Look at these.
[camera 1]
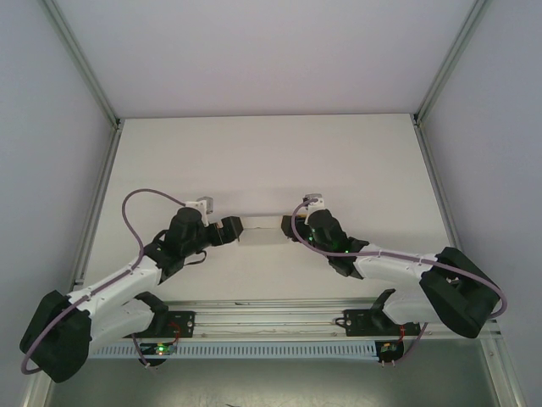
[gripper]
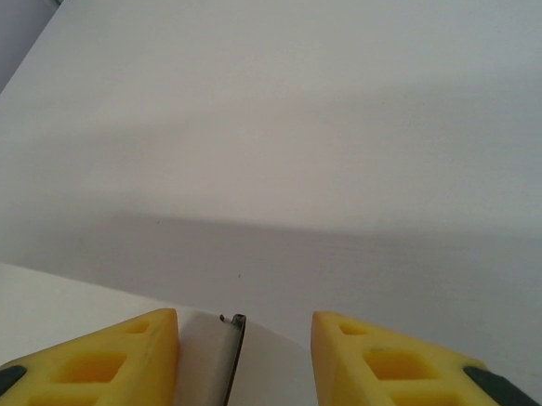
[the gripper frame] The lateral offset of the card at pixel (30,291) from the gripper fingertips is 8 centimetres to the left.
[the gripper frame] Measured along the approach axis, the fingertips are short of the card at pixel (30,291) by 3 centimetres.
